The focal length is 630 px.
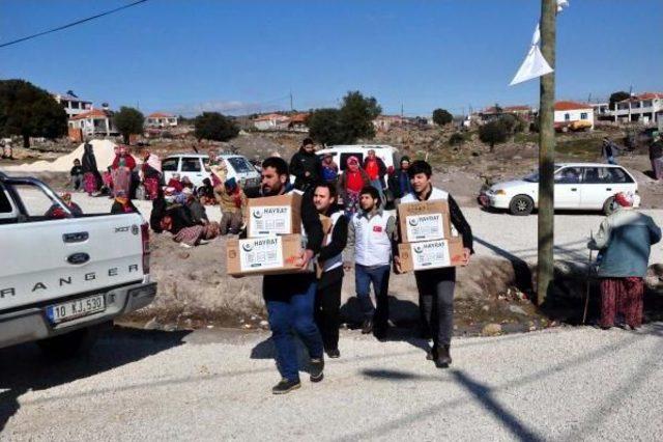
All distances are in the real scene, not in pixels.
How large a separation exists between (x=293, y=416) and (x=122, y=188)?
13.3m

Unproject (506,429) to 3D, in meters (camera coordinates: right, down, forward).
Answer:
(1.23, 1.46, 4.39)

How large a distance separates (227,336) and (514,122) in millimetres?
75360

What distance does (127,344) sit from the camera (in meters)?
7.07

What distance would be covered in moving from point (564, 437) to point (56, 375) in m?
4.58

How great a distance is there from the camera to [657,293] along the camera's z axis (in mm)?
9656

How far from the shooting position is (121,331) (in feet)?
25.6

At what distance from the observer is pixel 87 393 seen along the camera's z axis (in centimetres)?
546

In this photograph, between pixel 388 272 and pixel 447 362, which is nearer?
pixel 447 362

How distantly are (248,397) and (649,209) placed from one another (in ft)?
54.4

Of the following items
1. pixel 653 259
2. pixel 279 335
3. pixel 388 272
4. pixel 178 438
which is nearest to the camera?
pixel 178 438

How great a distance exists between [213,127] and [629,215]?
230 ft

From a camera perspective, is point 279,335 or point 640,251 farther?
point 640,251

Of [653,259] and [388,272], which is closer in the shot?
[388,272]

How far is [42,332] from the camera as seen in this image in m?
4.88

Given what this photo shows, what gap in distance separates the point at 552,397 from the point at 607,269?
265cm

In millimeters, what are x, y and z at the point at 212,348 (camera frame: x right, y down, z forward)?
(-1295, 1386, 6828)

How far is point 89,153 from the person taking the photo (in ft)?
70.1

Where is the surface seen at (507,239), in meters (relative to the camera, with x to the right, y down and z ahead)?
(3.62, 0.37, 12.88)

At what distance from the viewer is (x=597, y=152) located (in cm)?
4653

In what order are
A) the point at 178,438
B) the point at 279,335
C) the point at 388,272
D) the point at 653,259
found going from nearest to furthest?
the point at 178,438 → the point at 279,335 → the point at 388,272 → the point at 653,259

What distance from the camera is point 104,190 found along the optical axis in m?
22.0

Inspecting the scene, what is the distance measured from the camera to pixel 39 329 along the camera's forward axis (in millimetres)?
4855
